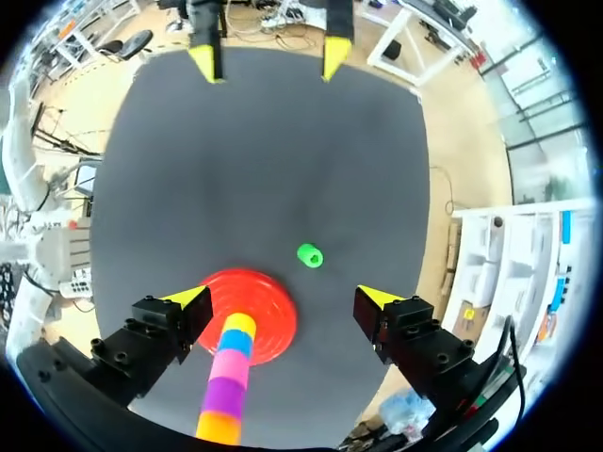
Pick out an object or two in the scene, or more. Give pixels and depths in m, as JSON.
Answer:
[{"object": "green cylinder", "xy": [309, 253], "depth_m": 0.251}]

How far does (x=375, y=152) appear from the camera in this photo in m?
0.311

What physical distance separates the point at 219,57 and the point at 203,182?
0.660 feet

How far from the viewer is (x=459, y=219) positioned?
44.30 inches

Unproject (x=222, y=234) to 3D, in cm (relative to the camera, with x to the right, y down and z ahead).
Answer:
(-10.1, 2.2, 28.7)

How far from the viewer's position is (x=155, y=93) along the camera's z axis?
0.899 feet

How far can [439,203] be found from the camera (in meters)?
1.118

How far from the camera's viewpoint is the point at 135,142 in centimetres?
27.1

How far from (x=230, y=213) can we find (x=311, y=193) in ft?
0.412

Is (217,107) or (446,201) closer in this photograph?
(217,107)

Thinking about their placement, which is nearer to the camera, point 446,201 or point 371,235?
point 371,235

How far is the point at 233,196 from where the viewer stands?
0.290 meters

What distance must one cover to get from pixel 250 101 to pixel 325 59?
0.228 m

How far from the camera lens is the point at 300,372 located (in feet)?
0.961

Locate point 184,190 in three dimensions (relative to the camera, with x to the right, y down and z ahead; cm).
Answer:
(-16.7, -4.7, 28.2)

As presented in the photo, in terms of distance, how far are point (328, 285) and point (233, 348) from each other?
0.176 m

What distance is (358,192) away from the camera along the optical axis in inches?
12.09

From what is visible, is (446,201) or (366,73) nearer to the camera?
(366,73)
